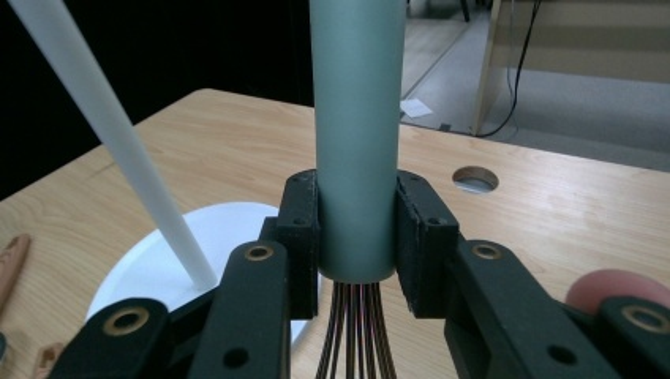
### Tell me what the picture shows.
A black gripper grasps a grey-green cylindrical handle with thin wires coming out of its lower end, over a wooden table with a white round base and pole on the left and a pinkish rounded object on the right.

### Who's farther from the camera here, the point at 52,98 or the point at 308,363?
The point at 52,98

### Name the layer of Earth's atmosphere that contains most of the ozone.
The stratosphere

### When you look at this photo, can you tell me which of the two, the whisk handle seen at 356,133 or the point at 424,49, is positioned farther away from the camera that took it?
The point at 424,49

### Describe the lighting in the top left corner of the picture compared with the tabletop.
Much darker, nearly black

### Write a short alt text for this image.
A black robotic gripper holds a grey-green handle above a light wooden table.

